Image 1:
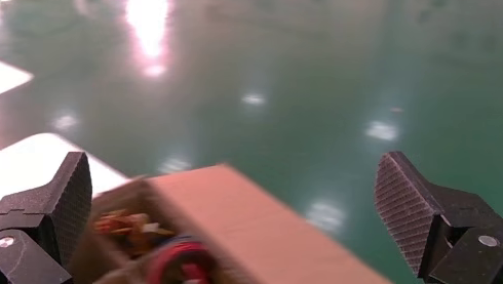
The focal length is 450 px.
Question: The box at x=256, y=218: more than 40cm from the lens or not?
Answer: Yes

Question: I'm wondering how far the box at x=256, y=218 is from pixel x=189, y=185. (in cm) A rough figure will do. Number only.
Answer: 9

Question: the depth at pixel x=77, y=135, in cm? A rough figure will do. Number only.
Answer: 202

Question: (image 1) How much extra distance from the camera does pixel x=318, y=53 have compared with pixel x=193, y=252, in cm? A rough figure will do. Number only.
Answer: 236

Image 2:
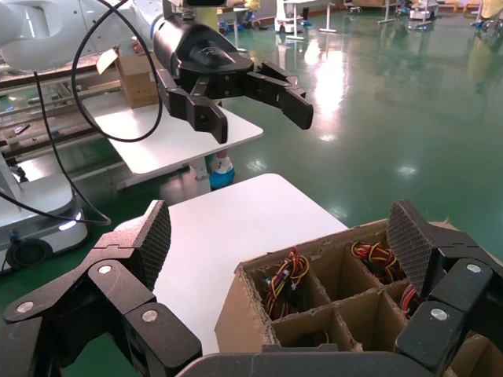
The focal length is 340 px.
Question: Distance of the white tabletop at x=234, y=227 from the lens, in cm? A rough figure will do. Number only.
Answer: 94

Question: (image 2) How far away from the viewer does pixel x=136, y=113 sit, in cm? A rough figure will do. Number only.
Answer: 162

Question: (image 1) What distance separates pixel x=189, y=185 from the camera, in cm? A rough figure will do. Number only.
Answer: 56

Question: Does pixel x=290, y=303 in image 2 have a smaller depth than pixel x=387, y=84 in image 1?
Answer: Yes

